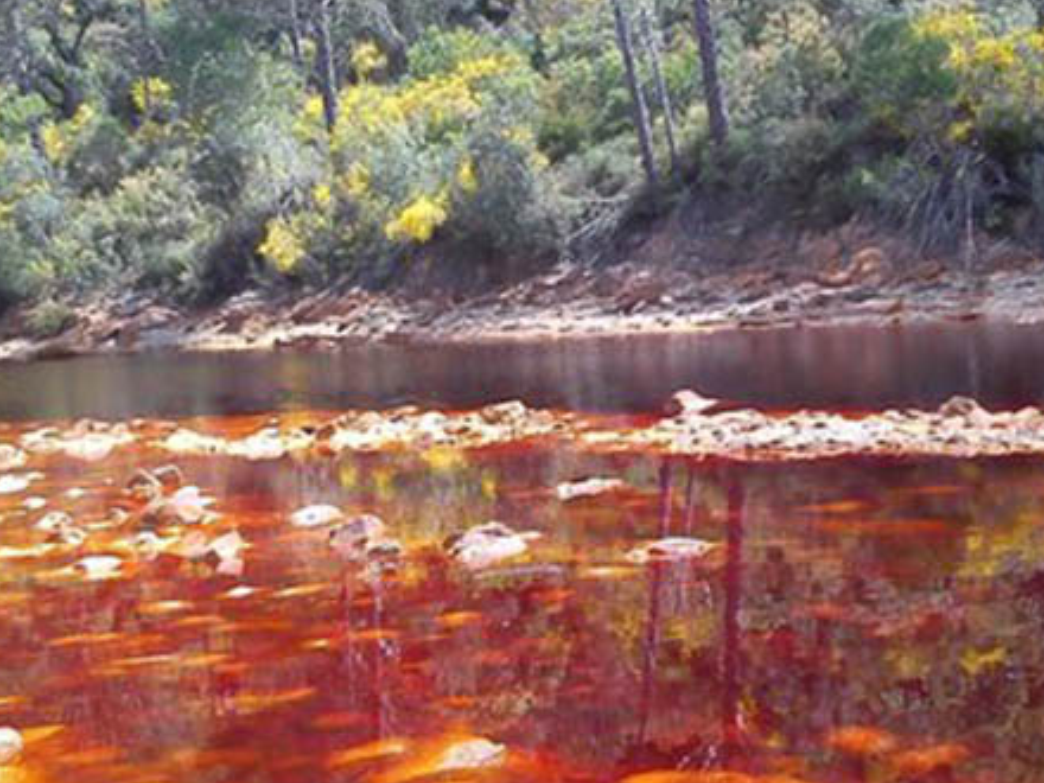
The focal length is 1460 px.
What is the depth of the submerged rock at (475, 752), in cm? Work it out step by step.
Opposite edges: (434, 759), (507, 750)
Physical size ≈ 30.1 cm
Size in pixels = √((507 - 434)² + (759 - 750)²) = 74 px
Depth = focal length · physical size / size in pixels = 1460 · 30.1 / 74 = 593.9 cm
